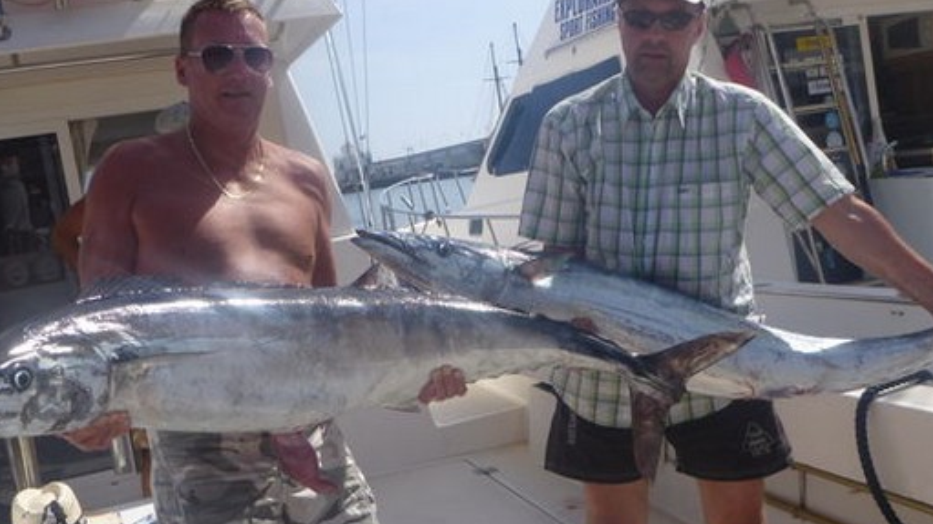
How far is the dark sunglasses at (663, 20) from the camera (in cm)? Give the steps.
Opposite edges: (621, 16), (696, 18)
Physical size: about 14.8 cm
Size in the image = sqrt((696 - 621)^2 + (18 - 16)^2) = 75 px
Focal length: about 930 px
Distance from the camera = focal length * physical size / size in the image = 930 * 14.8 / 75 = 183.5 cm
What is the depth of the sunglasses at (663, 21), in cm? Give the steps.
Opposite edges: (621, 16), (696, 19)
Physical size: about 14.9 cm
Size in the image = sqrt((696 - 621)^2 + (19 - 16)^2) = 75 px
Distance from the camera = focal length * physical size / size in the image = 930 * 14.9 / 75 = 184.8 cm
